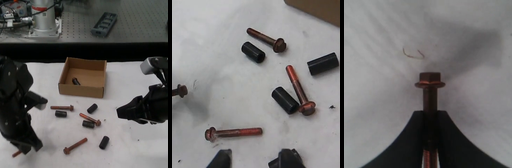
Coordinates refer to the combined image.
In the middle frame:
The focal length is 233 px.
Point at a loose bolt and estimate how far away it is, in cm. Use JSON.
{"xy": [234, 133], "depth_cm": 29.5}
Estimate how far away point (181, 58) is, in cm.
39.3
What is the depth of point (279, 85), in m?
0.308
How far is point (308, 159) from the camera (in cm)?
26.0
